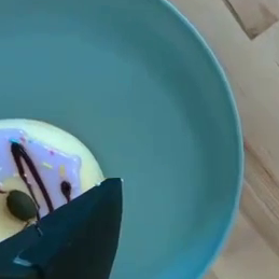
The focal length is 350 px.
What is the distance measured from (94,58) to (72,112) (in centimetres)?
2.9

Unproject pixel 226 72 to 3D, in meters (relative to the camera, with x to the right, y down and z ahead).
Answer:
(0.044, -0.034, 0.174)

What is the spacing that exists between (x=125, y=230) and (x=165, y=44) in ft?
0.317

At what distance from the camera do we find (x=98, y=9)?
0.564ft

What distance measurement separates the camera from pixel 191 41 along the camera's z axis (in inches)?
6.25

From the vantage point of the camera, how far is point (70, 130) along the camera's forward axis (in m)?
0.186

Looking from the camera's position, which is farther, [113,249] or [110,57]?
[110,57]

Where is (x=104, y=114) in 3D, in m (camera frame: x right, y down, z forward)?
(-0.017, -0.013, 0.182)

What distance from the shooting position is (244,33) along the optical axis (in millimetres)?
171

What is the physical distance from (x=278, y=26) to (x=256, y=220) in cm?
10.1

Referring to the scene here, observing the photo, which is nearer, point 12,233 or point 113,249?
point 113,249

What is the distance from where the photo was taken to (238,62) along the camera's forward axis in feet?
0.568

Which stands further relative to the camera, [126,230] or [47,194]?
[126,230]

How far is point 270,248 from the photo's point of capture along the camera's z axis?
181 mm

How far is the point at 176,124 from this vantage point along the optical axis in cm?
17.7

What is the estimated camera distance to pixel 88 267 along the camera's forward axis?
0.079 meters

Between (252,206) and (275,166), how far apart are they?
2.4cm
